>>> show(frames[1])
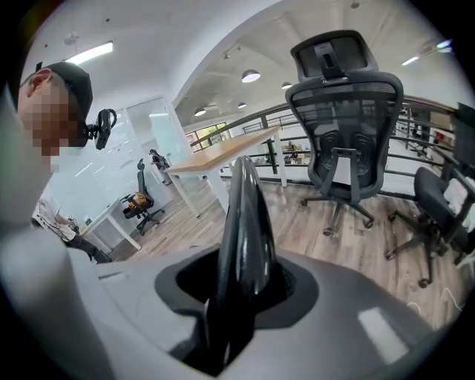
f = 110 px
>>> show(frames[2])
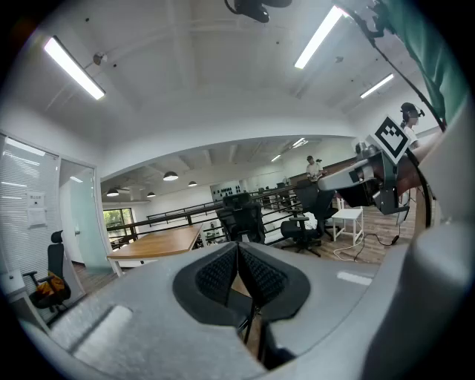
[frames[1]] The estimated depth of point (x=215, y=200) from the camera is 1.79 m.
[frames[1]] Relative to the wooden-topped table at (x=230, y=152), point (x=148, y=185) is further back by 1.41 m.
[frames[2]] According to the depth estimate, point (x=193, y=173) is 6.51 m from the camera.
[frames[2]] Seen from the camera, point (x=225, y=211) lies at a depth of 1.27 m.
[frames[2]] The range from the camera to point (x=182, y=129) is 2.05 m.
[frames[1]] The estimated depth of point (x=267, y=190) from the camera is 1.53 m.
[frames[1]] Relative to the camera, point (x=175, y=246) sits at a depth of 1.14 m.
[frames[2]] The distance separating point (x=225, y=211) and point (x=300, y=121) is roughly 3.06 m.
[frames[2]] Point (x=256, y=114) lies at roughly 2.31 m from the camera.
